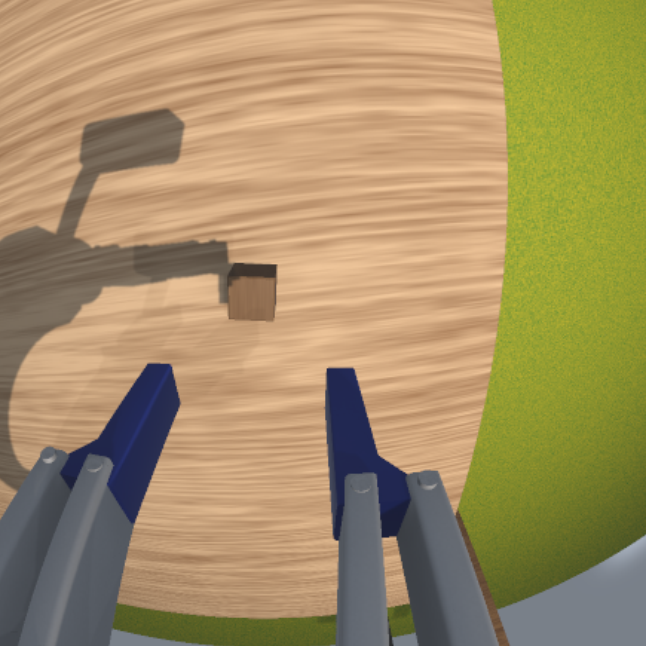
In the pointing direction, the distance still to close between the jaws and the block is 5.4 inches.
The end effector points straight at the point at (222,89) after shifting 1.7 inches left and 4.7 inches up.
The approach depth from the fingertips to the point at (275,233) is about 6.9 inches.
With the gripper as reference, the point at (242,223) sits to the left.
